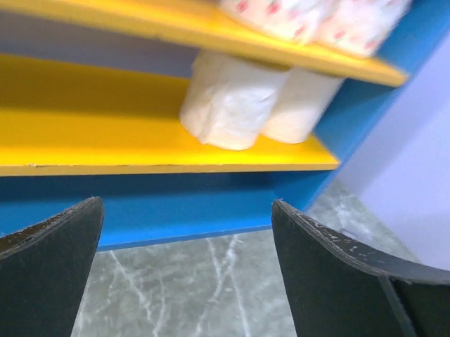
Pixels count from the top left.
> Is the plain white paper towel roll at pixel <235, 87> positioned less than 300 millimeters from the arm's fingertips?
yep
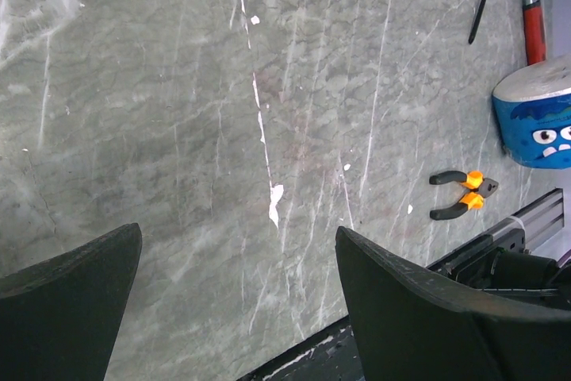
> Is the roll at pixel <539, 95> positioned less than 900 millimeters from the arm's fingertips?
yep
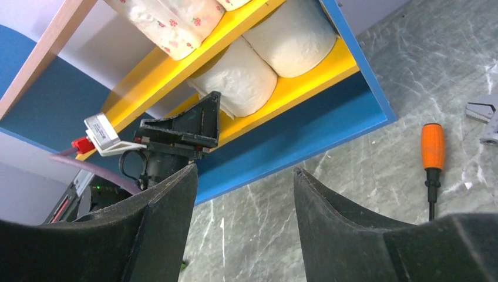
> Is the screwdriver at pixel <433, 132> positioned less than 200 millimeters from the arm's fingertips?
nope
